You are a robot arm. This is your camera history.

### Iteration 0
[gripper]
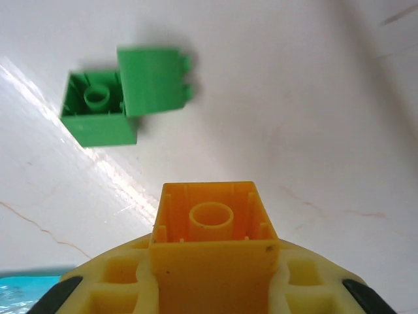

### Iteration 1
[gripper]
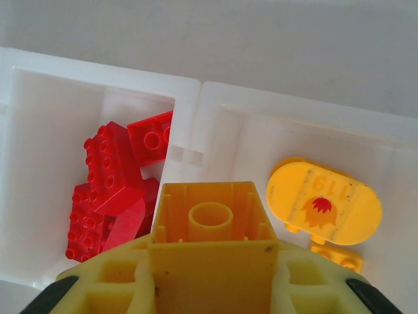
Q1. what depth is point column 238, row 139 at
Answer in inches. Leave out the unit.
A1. 7.2

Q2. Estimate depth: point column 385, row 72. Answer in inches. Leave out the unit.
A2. 6.4

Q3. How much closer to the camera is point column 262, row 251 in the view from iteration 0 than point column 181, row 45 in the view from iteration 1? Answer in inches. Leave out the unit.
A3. 5.2

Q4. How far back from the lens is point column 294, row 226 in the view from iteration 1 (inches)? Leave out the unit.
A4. 6.1

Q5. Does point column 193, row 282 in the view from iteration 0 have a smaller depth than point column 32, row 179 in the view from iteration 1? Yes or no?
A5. yes

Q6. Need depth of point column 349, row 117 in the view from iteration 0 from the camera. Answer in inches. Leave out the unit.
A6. 6.7

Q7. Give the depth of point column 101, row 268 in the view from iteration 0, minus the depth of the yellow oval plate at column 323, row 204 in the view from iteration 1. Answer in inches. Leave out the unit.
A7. -3.1

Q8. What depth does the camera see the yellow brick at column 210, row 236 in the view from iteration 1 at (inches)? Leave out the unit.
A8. 3.0

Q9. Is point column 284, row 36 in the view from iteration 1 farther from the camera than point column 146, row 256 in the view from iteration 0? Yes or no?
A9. yes

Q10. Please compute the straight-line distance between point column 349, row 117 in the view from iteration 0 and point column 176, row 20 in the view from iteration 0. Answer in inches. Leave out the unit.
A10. 4.9

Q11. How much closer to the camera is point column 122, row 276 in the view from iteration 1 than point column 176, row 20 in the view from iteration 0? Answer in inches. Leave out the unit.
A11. 3.1

